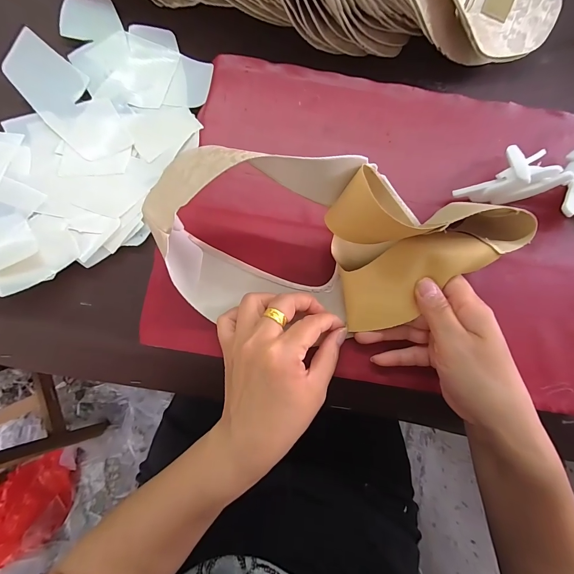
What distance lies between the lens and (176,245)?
10.16 inches

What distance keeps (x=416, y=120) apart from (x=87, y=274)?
352 millimetres

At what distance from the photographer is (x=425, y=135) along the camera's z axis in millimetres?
295

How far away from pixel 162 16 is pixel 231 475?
0.47 m

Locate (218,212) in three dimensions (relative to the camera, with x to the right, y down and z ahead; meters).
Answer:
(-0.063, -0.070, 0.280)

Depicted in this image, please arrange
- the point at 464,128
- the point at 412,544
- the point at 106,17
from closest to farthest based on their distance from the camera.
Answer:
the point at 464,128, the point at 106,17, the point at 412,544

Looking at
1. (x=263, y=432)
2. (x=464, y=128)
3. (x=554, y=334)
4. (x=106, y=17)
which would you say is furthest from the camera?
(x=106, y=17)

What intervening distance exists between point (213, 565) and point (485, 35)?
0.60 m

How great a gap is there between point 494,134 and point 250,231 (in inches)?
10.54

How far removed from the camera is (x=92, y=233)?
0.29 metres

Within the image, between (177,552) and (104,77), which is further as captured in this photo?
(104,77)

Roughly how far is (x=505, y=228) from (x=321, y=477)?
0.33 m

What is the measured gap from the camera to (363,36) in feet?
0.99

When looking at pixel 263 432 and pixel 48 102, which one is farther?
pixel 48 102

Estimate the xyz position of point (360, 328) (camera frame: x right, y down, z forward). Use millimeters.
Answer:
(62, 34, 256)

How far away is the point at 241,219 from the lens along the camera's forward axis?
0.28 meters

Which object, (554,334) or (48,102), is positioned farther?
(48,102)

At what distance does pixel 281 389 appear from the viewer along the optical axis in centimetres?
20.2

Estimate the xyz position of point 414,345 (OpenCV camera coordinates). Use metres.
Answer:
(0.109, 0.049, 0.257)

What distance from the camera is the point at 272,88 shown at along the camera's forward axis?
304 millimetres

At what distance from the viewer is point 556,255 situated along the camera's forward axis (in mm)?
281

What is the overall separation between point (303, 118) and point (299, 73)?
0.05 metres

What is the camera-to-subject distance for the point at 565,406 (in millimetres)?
258
